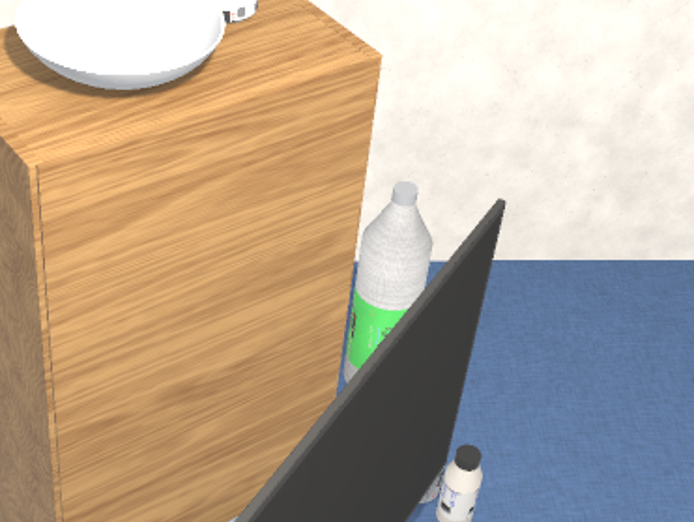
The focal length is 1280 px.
Is it the surface at x=128, y=90 or the surface at x=360, y=337 that's farther from the camera?
=> The surface at x=360, y=337 is the more distant one.
How far away from the viewer does the bottle located at x=388, y=274 sit? Roughly is fine.
=> Close to 1.6 meters.
From this vantage point, how far off is the bowl located at x=120, y=29? Roughly is fine.
=> Depth: 1.2 meters.
i need the depth for the surface at x=453, y=283
Roughly is fine.
=> 1.2 meters.
